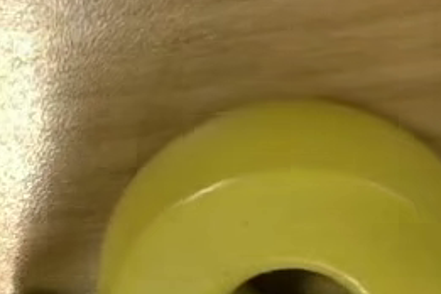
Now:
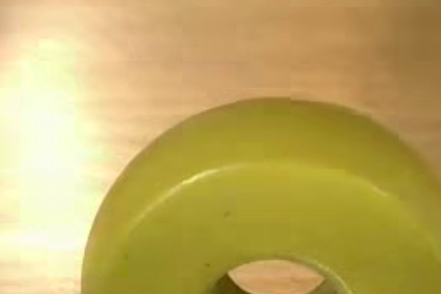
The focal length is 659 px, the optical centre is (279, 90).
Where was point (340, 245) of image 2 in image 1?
moved
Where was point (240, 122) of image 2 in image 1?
moved
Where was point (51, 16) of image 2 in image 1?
out of view
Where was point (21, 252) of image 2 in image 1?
out of view
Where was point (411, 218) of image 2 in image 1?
moved
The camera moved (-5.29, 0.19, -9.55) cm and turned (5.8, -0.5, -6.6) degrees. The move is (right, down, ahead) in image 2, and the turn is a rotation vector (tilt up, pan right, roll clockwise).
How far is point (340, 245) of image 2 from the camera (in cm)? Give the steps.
In image 1: it moved, so can't triangulate
Depth by eye ≈ 7.4 cm
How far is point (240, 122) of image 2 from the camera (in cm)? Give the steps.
In image 1: it moved, so can't triangulate
Depth by eye ≈ 7.9 cm
